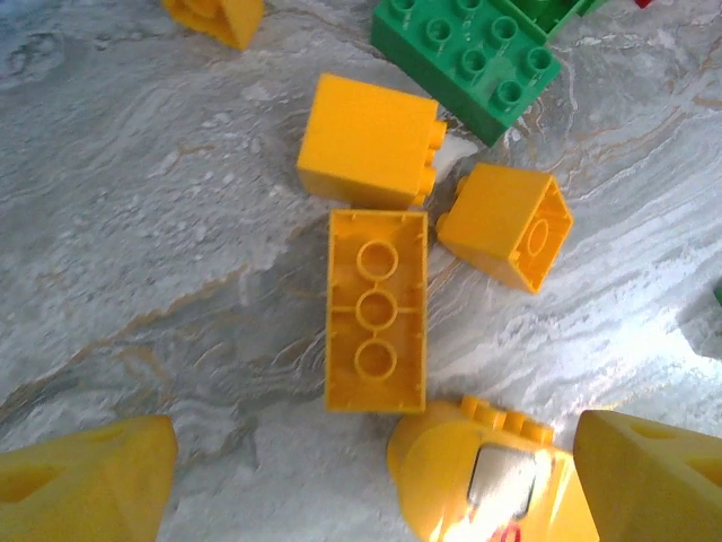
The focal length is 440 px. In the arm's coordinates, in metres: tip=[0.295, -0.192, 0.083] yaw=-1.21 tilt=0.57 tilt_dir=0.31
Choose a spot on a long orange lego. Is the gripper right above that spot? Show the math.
Long orange lego: at (376, 307)
Going straight down, the gripper lands at: (367, 401)
Error right in the image ≈ 0.003 m
Error up in the image ≈ 0.030 m
Image right, in the arm's axes = (cos(yaw), sin(yaw)) = (cos(-1.21), sin(-1.21)) = (0.353, -0.936)
Image up, in the arm's axes = (-sin(yaw), cos(yaw)) = (0.936, 0.353)
Move = error right · image right + error up · image up = 0.003 · (0.353, -0.936) + 0.030 · (0.936, 0.353) = (0.029, 0.008) m
New position = tip + move = (0.295, -0.192) + (0.029, 0.008) = (0.324, -0.184) m
Distance to move = √(0.029² + 0.008²) = 0.030 m
Lined up (within 0.02 m)? 0.030 ≥ 0.02, so no
